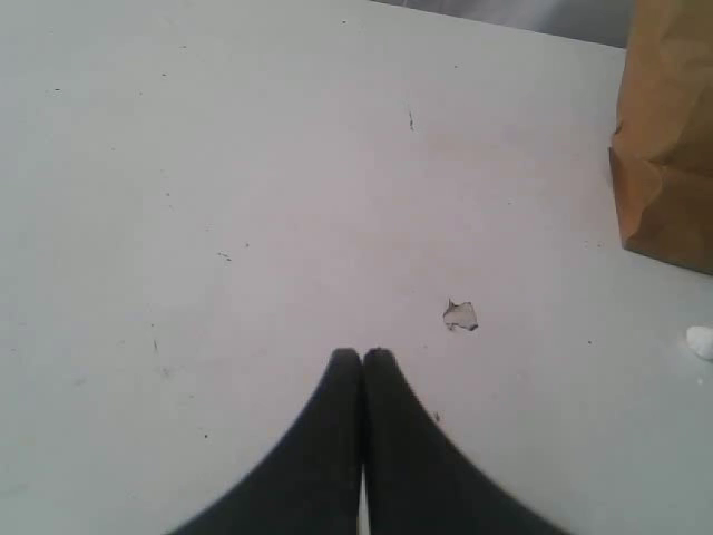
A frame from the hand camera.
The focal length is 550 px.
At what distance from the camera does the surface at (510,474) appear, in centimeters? 25.3 cm.
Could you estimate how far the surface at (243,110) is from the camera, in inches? 17.3 in.
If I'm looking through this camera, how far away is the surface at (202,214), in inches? 13.5 in.
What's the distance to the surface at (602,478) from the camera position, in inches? 10.2 in.
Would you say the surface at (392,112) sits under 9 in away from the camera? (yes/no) No.
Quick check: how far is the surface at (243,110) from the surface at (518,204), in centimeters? 22.7 cm.
